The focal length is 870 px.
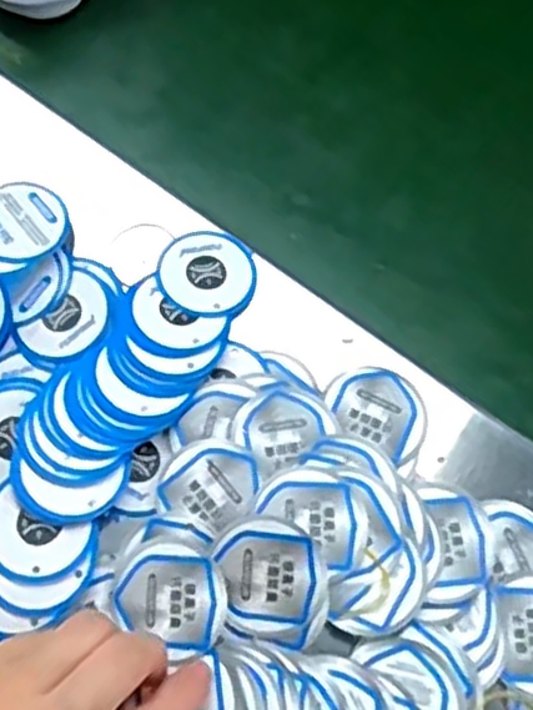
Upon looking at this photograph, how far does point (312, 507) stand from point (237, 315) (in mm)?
98

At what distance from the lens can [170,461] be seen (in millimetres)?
393

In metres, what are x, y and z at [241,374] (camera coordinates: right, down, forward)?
(-0.012, 0.009, 0.409)

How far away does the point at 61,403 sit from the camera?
390mm

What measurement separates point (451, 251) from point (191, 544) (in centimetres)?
20.8

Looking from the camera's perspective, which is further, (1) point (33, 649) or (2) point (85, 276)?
(2) point (85, 276)

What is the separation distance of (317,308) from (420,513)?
10.7cm

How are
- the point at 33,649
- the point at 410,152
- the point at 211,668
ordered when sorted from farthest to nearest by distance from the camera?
the point at 410,152
the point at 211,668
the point at 33,649

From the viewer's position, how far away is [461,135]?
1.587ft

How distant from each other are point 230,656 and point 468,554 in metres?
0.108

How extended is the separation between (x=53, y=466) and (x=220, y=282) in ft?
0.386

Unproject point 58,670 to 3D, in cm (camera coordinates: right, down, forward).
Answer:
(-7.3, 11.0, 31.2)

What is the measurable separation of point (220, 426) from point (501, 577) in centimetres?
13.3

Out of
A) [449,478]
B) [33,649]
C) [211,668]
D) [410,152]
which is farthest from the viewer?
[410,152]

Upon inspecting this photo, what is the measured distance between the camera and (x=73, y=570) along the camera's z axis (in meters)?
0.374

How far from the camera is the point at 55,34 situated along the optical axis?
50.6cm

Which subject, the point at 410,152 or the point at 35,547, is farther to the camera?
the point at 410,152

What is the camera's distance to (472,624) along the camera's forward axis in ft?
1.232

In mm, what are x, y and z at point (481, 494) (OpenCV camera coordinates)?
(94, 61, 400)

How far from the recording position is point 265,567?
0.368m

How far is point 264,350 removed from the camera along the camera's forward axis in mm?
417

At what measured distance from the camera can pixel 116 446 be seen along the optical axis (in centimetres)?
38.9
